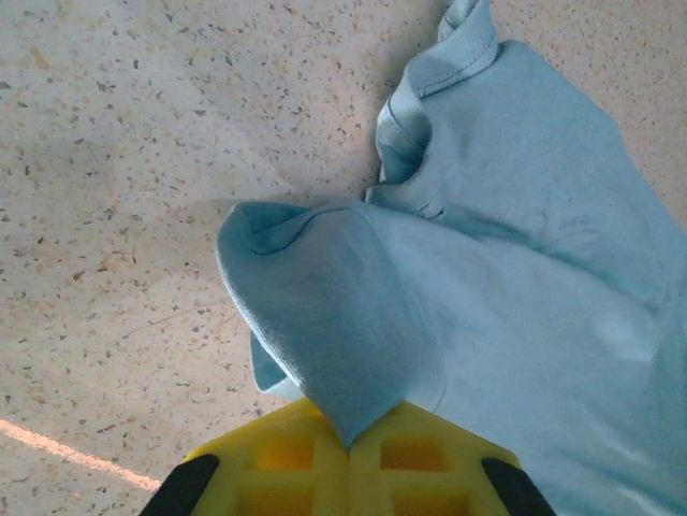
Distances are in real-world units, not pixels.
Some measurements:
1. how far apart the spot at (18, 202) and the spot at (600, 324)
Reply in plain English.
It's about 14.8 in.
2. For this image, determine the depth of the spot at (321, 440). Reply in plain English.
Roughly 2.7 in.
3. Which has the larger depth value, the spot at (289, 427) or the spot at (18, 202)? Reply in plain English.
I'd go with the spot at (18, 202).
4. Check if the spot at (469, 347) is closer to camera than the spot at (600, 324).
Yes.
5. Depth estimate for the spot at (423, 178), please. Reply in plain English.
It's roughly 8.8 in from the lens.
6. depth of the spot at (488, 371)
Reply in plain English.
Depth: 11.0 in.
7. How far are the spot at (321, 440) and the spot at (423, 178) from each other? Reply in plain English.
I get 6.9 in.
